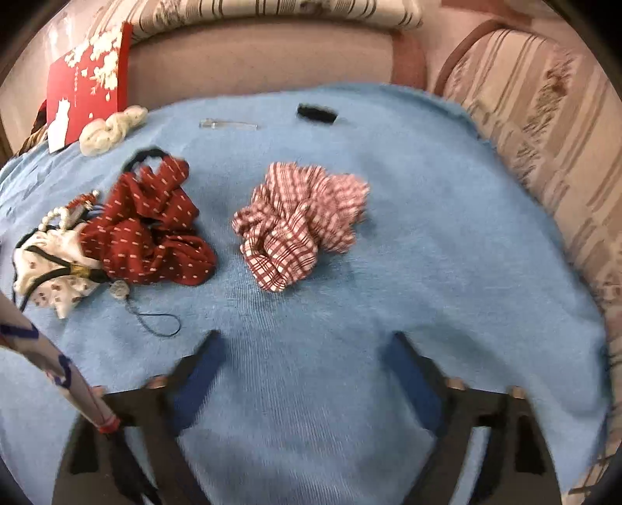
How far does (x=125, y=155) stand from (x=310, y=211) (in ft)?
0.846

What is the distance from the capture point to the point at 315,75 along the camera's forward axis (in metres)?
0.352

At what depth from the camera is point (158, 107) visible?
339mm

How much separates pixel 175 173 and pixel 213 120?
0.187 meters

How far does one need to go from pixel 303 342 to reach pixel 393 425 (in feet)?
0.203

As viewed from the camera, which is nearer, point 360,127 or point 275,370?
point 275,370

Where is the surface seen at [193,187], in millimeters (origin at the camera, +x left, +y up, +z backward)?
(92, 65, -169)

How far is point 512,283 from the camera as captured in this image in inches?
5.57

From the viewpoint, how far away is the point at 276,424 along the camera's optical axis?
9.0 centimetres

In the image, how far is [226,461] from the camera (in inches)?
3.02

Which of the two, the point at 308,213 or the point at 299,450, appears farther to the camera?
the point at 308,213

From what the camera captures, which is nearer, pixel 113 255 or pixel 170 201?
pixel 113 255

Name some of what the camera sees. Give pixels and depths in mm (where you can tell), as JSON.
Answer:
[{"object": "black clip", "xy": [317, 112], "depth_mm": 231}, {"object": "red-checked scrunchie", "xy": [299, 221], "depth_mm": 110}, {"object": "clear hair clip", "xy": [228, 124]}, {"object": "dark red dotted scrunchie", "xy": [148, 229], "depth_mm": 117}, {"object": "white bow", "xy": [51, 268]}]

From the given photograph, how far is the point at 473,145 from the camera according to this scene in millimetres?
288

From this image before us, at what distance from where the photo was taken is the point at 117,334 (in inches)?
4.03

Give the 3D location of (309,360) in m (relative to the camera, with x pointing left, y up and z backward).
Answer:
(-0.001, -0.044, -0.108)

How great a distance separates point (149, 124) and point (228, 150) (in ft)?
0.683

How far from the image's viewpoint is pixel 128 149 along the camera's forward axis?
20.9 cm
